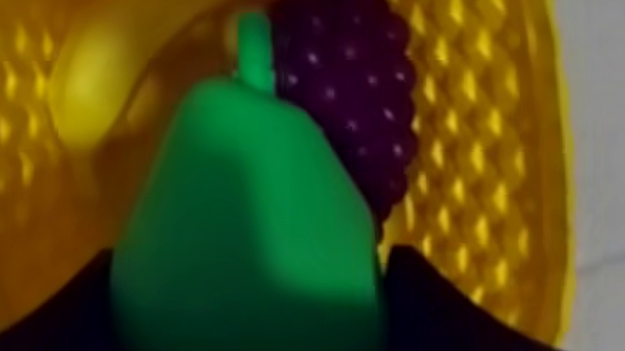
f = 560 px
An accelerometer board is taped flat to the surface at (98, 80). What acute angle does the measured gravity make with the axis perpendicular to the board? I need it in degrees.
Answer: 18 degrees
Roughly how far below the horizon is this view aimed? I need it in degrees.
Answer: 73 degrees
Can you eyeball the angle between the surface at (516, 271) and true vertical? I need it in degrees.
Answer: 9 degrees
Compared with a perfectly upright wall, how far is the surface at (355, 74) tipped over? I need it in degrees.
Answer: 79 degrees
